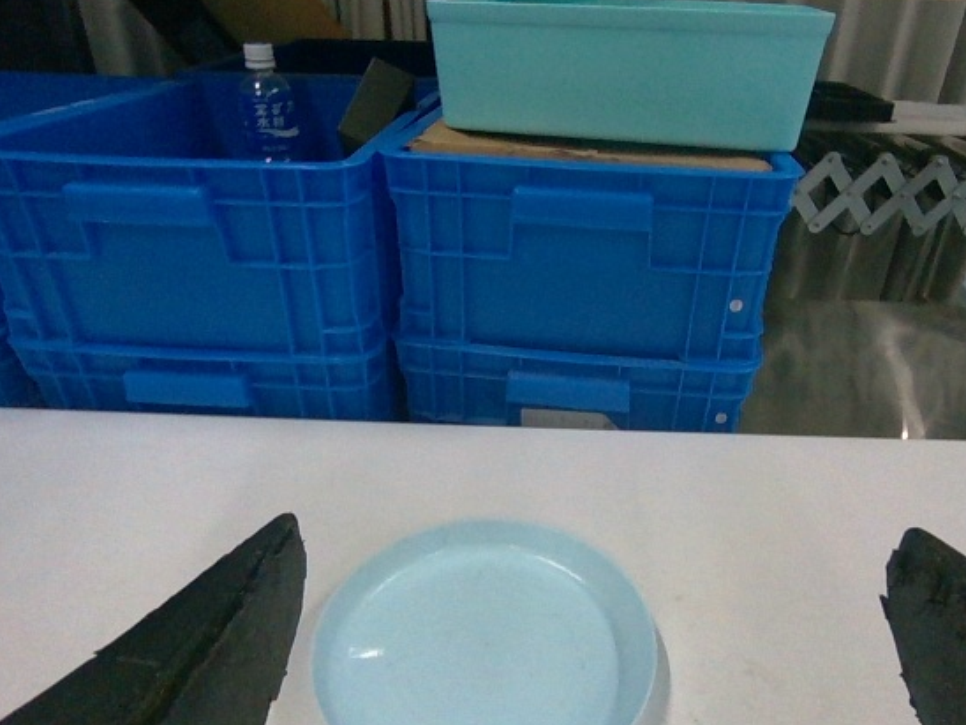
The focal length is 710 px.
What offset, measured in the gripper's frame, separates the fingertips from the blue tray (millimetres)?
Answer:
36 mm to the left, 251 mm down and 183 mm forward from the fingertips.
